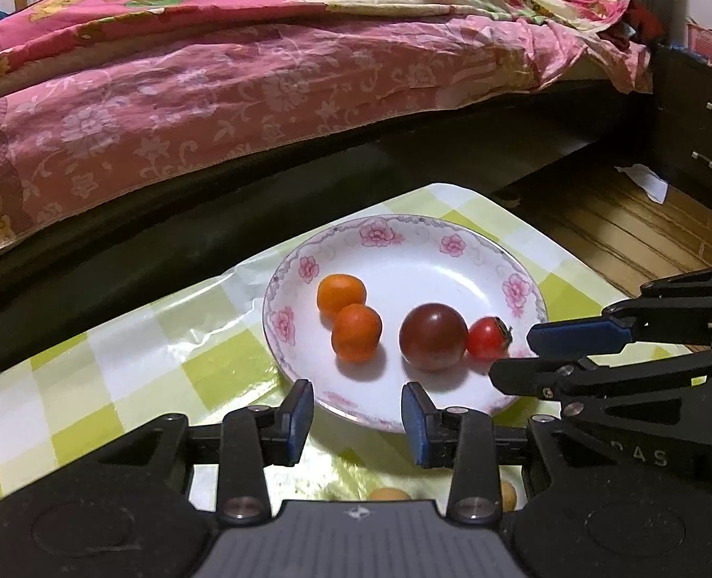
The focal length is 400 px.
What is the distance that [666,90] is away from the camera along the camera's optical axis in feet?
2.877

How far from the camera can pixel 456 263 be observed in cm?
29.3

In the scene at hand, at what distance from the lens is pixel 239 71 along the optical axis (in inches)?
10.54

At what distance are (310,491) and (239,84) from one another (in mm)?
286

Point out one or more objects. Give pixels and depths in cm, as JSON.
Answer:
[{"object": "dark red fruit", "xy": [432, 337], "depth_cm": 21.6}, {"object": "pink floral quilt", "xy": [248, 73], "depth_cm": 27.1}, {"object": "white floral plate", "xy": [461, 270], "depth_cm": 29.0}, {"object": "small red tomato", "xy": [487, 337], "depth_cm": 22.0}]

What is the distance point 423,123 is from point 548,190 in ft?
2.261

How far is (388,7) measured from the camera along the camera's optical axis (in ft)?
1.113

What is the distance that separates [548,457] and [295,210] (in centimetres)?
31.2

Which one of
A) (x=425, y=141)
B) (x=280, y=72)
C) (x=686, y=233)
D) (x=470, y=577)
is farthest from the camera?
(x=686, y=233)

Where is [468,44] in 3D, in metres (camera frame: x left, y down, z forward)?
(-0.133, -0.293, 0.392)

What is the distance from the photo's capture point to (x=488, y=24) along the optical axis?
43.1 cm

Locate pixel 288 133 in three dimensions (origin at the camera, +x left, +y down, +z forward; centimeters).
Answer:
(5.8, -13.4, 31.7)

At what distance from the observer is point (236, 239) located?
1.064 ft

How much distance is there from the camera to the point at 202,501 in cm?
17.7

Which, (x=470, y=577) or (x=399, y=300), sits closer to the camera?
(x=470, y=577)

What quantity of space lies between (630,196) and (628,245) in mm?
296

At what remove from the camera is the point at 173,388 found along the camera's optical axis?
0.227 metres

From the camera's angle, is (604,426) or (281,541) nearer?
(281,541)
